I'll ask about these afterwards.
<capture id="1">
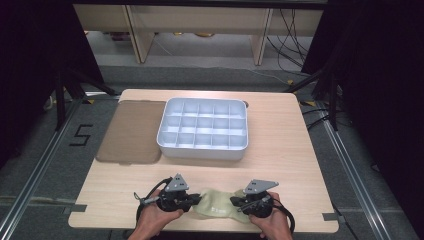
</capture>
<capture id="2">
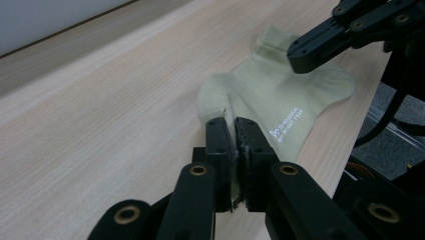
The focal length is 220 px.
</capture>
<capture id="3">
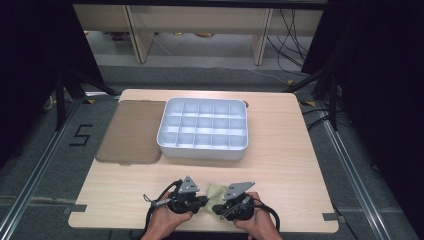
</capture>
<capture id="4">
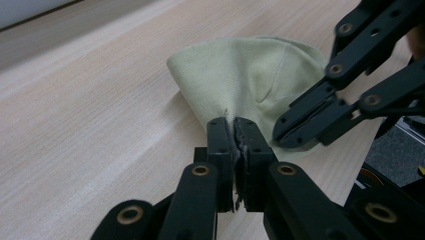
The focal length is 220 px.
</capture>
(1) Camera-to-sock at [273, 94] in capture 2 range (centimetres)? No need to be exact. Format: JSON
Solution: {"estimate_cm": 18}
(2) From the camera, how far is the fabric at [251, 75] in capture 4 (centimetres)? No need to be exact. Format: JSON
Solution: {"estimate_cm": 13}
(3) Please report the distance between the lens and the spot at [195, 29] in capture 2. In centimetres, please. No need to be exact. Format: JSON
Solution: {"estimate_cm": 21}
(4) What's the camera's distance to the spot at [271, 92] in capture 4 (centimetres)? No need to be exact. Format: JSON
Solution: {"estimate_cm": 13}
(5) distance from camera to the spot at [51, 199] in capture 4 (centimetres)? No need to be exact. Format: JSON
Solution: {"estimate_cm": 11}
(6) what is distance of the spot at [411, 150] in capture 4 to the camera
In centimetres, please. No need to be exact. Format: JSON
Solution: {"estimate_cm": 91}
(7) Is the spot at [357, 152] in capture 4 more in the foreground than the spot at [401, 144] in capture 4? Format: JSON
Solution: {"estimate": true}
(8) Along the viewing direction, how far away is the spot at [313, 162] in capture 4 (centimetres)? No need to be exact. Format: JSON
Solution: {"estimate_cm": 14}
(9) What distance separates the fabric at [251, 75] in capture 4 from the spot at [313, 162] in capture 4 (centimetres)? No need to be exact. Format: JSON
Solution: {"estimate_cm": 7}
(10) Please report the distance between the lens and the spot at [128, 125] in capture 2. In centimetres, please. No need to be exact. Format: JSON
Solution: {"estimate_cm": 15}
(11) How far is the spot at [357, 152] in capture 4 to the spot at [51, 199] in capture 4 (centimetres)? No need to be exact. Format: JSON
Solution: {"estimate_cm": 19}
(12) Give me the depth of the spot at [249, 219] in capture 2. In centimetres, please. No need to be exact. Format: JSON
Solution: {"estimate_cm": 13}
